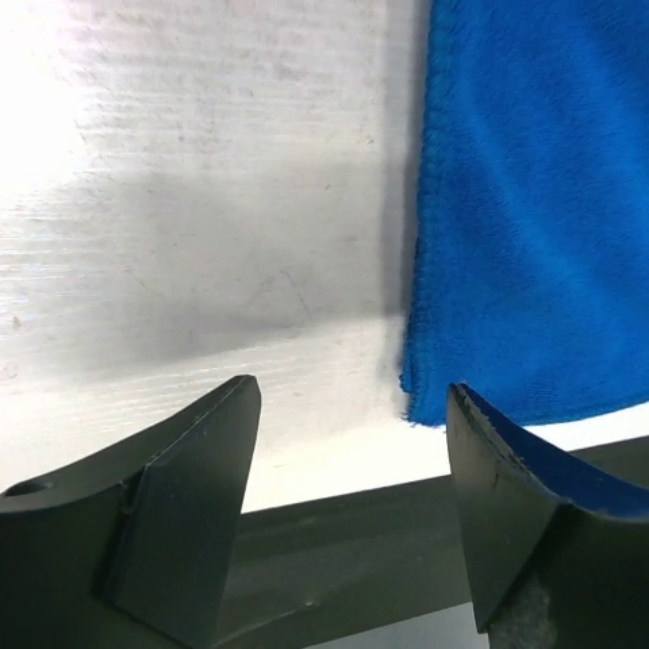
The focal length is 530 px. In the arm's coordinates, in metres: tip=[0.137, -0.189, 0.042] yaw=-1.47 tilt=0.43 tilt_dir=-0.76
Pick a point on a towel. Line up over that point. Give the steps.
Towel: pixel (609, 249)
Going straight down, the gripper lands at: (323, 335)
Gap right in the picture ~ 0.098 m
Gap up in the picture ~ 0.019 m
Picture right, in the arm's axes = (cos(yaw), sin(yaw)) = (cos(-1.47), sin(-1.47)) = (0.101, -0.995)
Picture up, in the arm's axes = (-sin(yaw), cos(yaw)) = (0.995, 0.101)
Move = gap right * picture right + gap up * picture up = 0.098 * (0.101, -0.995) + 0.019 * (0.995, 0.101) = (0.029, -0.096) m
Goal = tip + move = (0.137, -0.189) + (0.029, -0.096) = (0.166, -0.285) m
Length of the move = sqrt(0.029**2 + (-0.096)**2) = 0.100 m
Already lined up (within 0.02 m)? 0.100 >= 0.02, so no
